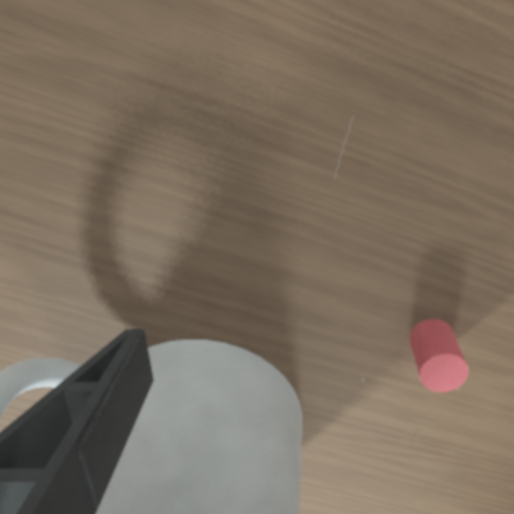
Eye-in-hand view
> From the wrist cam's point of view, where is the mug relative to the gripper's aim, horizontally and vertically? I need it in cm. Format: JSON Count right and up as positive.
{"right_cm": -4.9, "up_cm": -4.4}
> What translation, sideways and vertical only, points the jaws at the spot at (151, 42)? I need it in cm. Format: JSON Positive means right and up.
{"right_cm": -6.3, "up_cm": 7.1}
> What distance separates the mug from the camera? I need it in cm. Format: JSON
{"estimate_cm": 14.0}
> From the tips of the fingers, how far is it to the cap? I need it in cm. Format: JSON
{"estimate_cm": 6.2}
